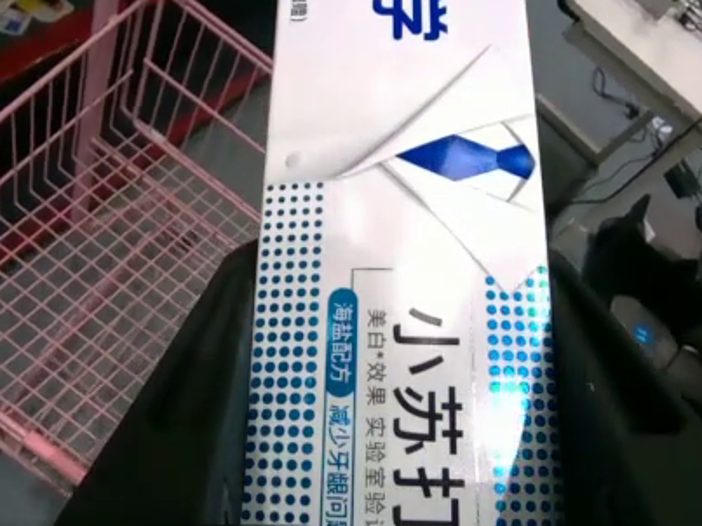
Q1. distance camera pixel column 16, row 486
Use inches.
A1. About 41.1 in

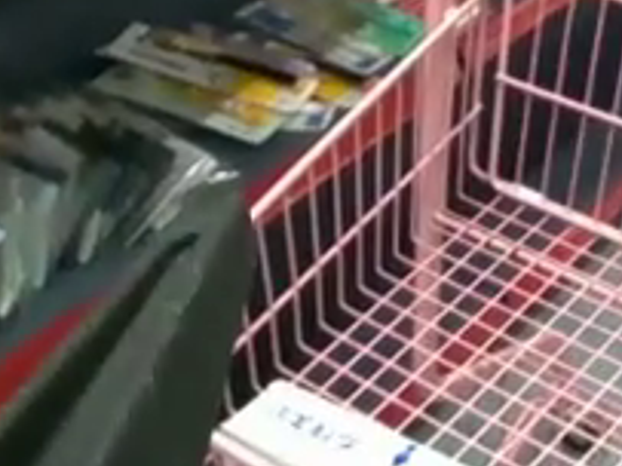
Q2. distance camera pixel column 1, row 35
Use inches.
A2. About 45.8 in

